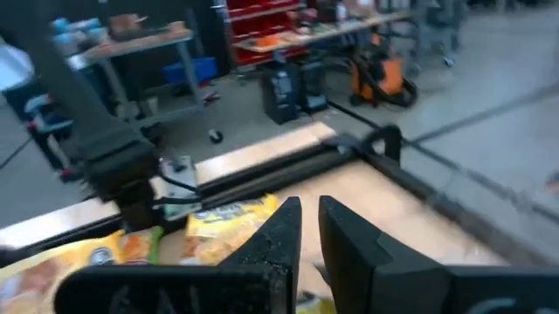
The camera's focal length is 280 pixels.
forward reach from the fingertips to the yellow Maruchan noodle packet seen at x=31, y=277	4.8 in.
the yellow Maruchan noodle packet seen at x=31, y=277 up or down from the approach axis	Down.
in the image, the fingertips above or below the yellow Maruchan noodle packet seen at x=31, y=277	Above.
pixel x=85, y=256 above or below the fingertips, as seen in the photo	Below.
